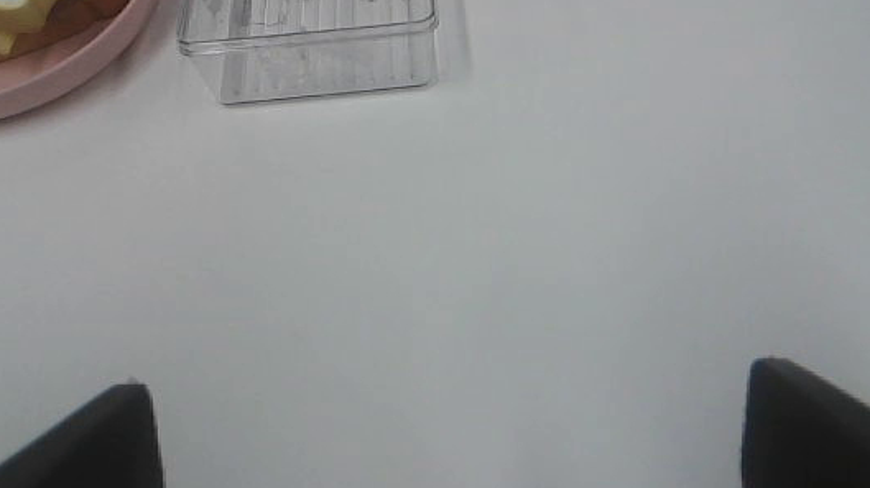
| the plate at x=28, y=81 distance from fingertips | 15.6 in. |
